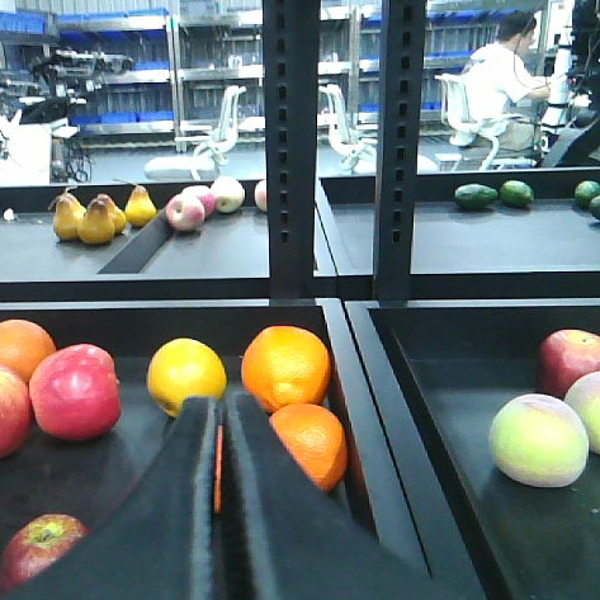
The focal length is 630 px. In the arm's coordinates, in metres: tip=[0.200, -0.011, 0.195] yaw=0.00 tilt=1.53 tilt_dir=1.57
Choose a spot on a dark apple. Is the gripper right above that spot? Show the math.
Dark apple: pixel (37, 548)
Where the gripper would land: below the picture
Gap right in the picture ≈ -0.109 m
Gap up in the picture ≈ 0.197 m
Picture right, in the arm's axes = (cos(yaw), sin(yaw)) = (cos(0.00), sin(0.00)) = (1.000, 0.000)
Picture up, in the arm's axes = (-sin(yaw), cos(yaw)) = (0.000, 1.000)
Move = gap right × picture right + gap up × picture up = -0.109 × (1.000, 0.000) + 0.197 × (0.000, 1.000) = (-0.109, 0.197) m
New position = tip + move = (0.200, -0.011) + (-0.109, 0.197) = (0.091, 0.186) m
Distance to move = √((-0.109)² + 0.197²) = 0.225 m
Lined up (within 0.02 m)? 0.225 ≥ 0.02, so no
